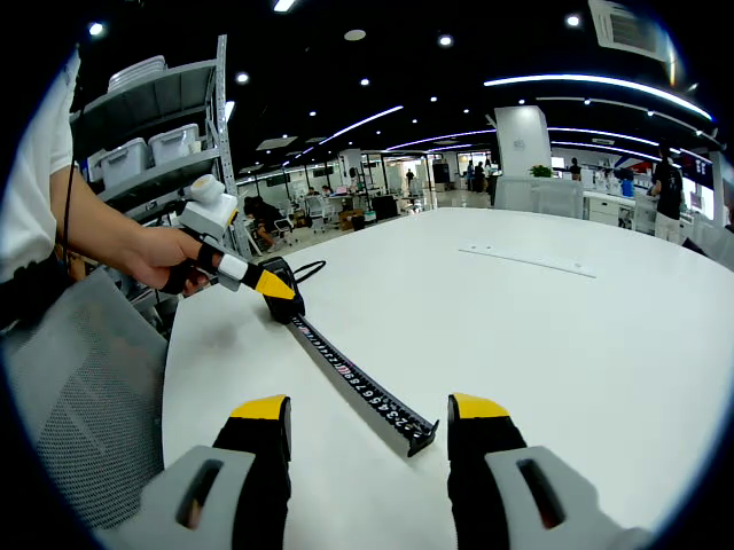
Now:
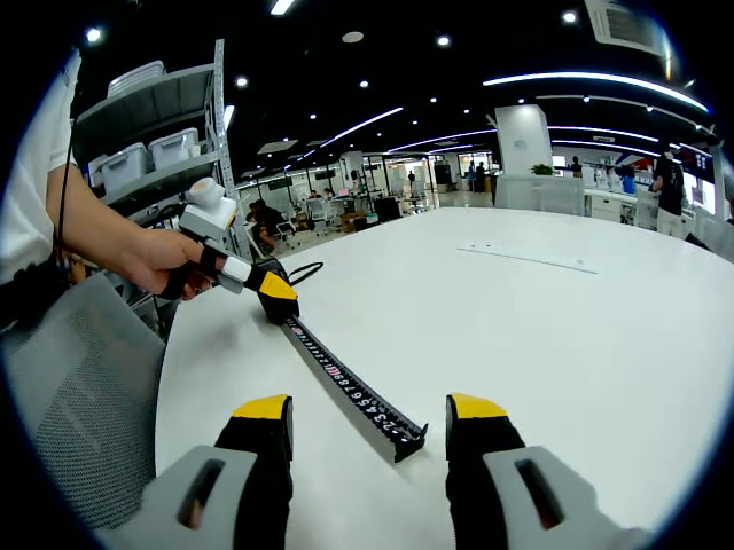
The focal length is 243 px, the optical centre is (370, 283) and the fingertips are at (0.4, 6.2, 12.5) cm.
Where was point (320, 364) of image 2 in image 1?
[330, 363]
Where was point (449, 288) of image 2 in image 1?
[450, 289]
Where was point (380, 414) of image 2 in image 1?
[392, 411]
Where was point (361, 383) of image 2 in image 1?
[372, 382]
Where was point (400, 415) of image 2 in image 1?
[412, 412]
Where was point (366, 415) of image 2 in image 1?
[379, 412]
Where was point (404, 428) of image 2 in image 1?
[416, 425]
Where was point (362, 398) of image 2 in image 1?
[374, 396]
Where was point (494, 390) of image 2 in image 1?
[494, 390]
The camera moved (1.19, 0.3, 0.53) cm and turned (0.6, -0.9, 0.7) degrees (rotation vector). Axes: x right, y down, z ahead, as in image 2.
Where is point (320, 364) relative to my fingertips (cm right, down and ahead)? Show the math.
In image 1: (330, 363)
Lens distortion: small
Without the rotation = (330, 363) rotated by (-0.6, 0.9, -0.7) degrees = (335, 366)
Shift in x = 335 − 320 = 15 px
Pixels from centre = 335 − 370 = -35 px
Depth = (focal length × move right − pixels from centre × move ahead) / shift = (243 × 1.19 − (-35) × 0.53) / 15 = (289.17 − (-18.55)) / 15 = 307.72 / 15 = 20.5 cm
Right of the camera ≈ -4.5 cm
Down from the camera ≈ 7.3 cm
From the fingertips = (right, down, depth) − fingertips = (-4.5, 7.3, 20.5) − (0.4, 6.2, 12.5) = (-4.9, 1.1, 8.0) cm
Is that point where the fingertips would close? no
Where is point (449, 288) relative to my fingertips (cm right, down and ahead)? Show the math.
In image 1: (450, 289)
Lens distortion: small
Without the rotation = (450, 289) rotated by (-0.6, 0.9, -0.7) degrees = (454, 291)
Shift in x = 454 − 449 = 5 px, too small to triangulate
Depth by eye ≈ 32.7 cm
Right of the camera ≈ 10.9 cm
Down from the camera ≈ 0.7 cm
From the fingertips = (right, down, depth) − fingertips = (10.9, 0.7, 32.7) − (0.4, 6.2, 12.5) = (10.5, -5.5, 20.2) cm
Is that point where the fingertips would close? no
